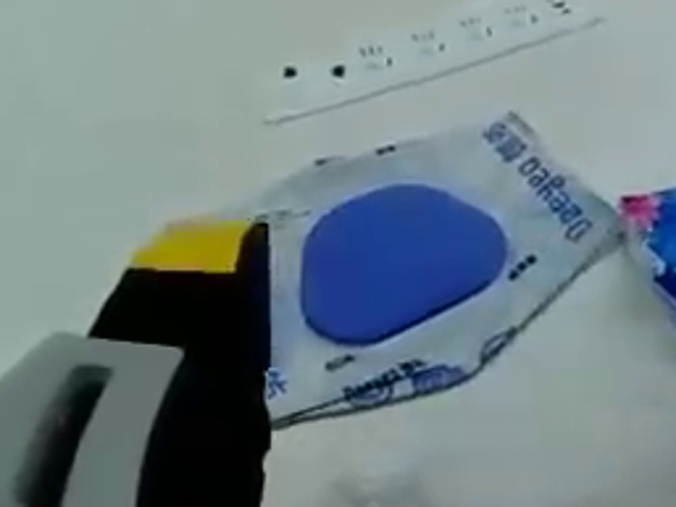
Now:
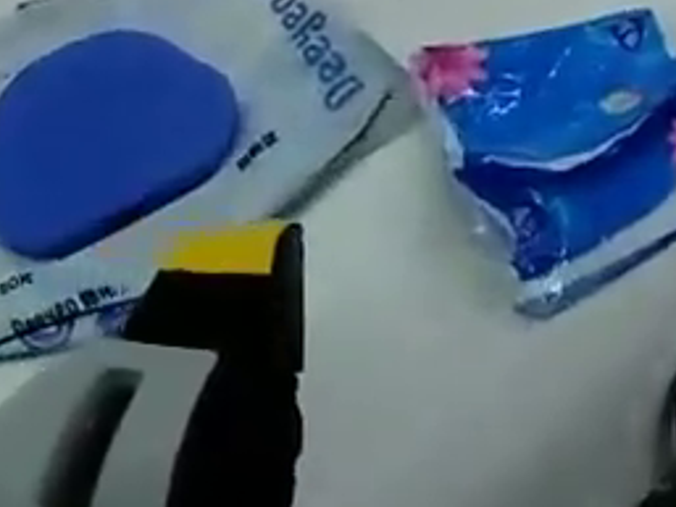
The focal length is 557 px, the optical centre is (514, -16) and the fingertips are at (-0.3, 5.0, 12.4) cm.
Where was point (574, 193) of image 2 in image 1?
out of view
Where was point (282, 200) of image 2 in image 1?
[541, 299]
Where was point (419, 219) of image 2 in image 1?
[623, 308]
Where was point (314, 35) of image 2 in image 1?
[556, 191]
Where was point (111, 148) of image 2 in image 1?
[415, 268]
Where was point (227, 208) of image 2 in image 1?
[503, 306]
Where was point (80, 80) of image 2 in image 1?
[379, 219]
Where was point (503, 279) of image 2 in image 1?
[675, 345]
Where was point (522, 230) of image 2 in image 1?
out of view
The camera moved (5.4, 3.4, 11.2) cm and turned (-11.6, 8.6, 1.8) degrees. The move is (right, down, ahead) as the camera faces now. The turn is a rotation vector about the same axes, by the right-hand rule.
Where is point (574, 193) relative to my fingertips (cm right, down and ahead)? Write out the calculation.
In image 1: out of view, so can't triangulate
Estimated depth ≈ 19.1 cm
Right of the camera ≈ 2.2 cm
Down from the camera ≈ 7.6 cm
Offset = (right, down, depth) - fingertips = (2.2, 7.6, 19.1) - (-0.3, 5.0, 12.4) = (2.5, 2.6, 6.7) cm
Between the fingers? no
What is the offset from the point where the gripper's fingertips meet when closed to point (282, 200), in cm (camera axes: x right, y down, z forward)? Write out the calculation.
In image 1: (541, 299)
Lens distortion: too large to triangulate
Estimated depth ≈ 16.0 cm
Right of the camera ≈ -7.6 cm
Down from the camera ≈ 7.0 cm
Offset = (right, down, depth) - fingertips = (-7.6, 7.0, 16.0) - (-0.3, 5.0, 12.4) = (-7.3, 2.0, 3.6) cm
Between the fingers? no
